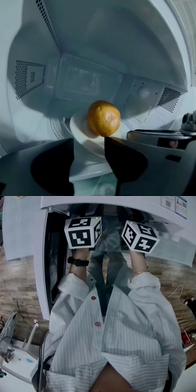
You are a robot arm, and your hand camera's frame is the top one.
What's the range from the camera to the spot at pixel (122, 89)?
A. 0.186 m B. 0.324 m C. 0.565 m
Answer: B.
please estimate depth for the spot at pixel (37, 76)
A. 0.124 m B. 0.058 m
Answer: A.
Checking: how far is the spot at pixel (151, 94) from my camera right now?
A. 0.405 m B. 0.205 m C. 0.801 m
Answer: B.
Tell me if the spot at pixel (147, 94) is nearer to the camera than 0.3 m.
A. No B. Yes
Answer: B.
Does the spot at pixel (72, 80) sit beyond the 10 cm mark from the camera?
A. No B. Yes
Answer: B.
